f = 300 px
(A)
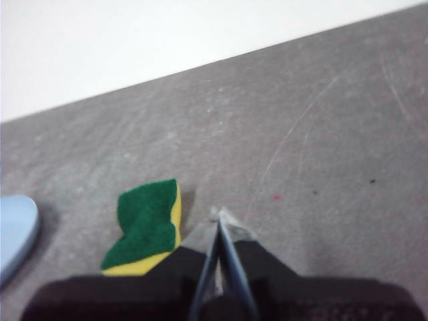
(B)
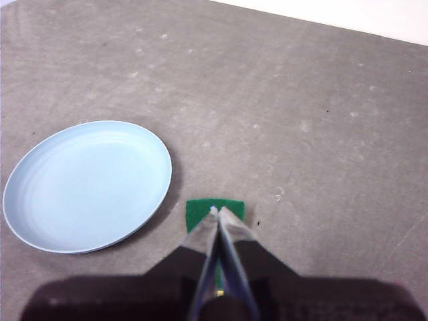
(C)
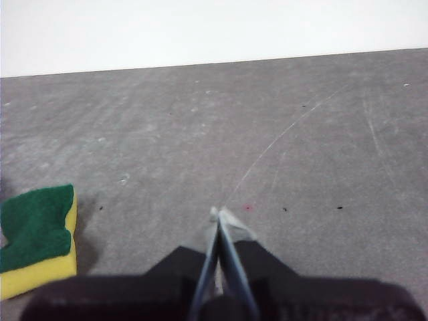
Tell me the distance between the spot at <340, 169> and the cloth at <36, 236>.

Roughly 12.2 inches.

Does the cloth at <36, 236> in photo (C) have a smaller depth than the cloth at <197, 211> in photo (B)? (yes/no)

Yes.

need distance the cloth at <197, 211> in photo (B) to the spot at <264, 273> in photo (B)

Roughly 10.2 inches.

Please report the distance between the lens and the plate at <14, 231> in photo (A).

Roughly 15.1 inches.

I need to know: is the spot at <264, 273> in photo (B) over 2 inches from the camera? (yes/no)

Yes.

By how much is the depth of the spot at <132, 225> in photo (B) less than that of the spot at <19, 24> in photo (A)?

14.8 inches.

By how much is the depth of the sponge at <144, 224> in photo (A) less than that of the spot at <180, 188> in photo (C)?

2.5 inches.

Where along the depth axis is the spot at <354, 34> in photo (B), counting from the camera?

Roughly 25.4 inches.

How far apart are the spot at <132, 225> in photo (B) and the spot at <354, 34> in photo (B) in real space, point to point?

Roughly 23.5 inches.

